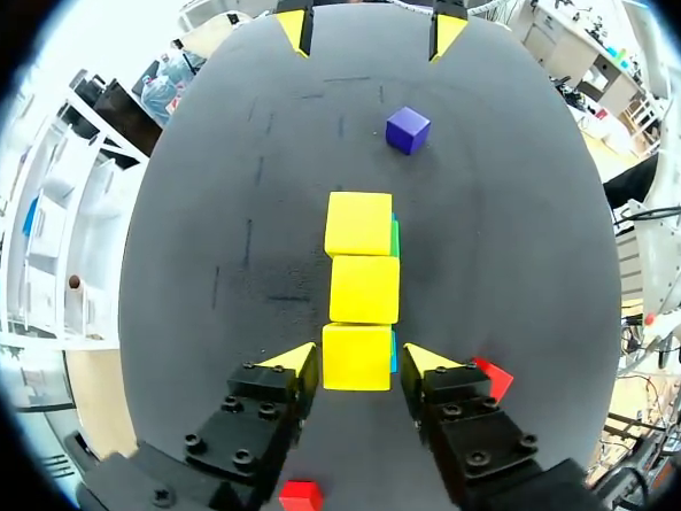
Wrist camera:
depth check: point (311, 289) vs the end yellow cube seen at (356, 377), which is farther point (311, 289)
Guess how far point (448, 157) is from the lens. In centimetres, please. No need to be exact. 21 centimetres
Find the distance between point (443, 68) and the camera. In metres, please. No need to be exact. 0.25 metres
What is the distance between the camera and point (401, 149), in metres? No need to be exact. 0.21 metres
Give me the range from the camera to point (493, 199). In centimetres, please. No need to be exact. 20 centimetres
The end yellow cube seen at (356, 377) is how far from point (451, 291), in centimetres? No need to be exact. 12 centimetres
